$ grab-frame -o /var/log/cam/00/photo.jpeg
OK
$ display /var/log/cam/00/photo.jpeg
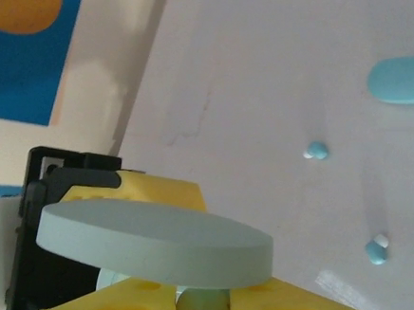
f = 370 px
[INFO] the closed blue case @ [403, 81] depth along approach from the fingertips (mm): 253
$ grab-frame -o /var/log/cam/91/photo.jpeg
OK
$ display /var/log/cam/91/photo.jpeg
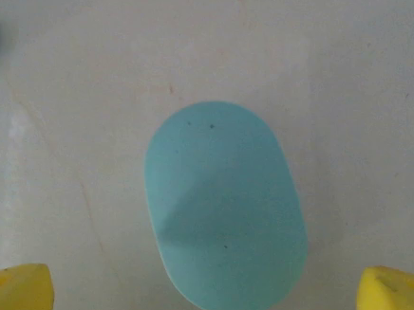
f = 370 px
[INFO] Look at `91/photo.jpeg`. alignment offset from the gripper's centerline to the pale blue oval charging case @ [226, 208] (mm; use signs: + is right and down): (+6, -15)
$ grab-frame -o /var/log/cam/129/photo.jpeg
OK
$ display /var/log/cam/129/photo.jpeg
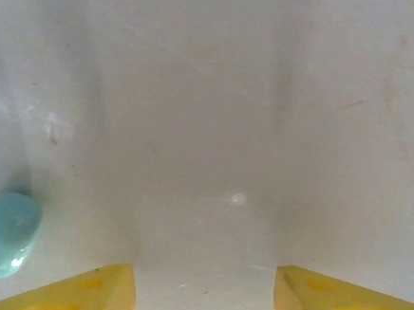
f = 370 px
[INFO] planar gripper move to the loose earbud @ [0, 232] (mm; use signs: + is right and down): (-46, -18)
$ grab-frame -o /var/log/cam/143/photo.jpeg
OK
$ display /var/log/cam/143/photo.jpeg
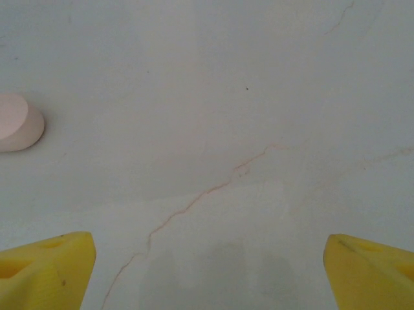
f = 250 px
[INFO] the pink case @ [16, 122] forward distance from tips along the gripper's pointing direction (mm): 95
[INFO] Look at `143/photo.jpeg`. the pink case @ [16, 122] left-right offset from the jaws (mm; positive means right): -134
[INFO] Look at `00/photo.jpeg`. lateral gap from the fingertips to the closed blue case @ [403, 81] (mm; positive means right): +178
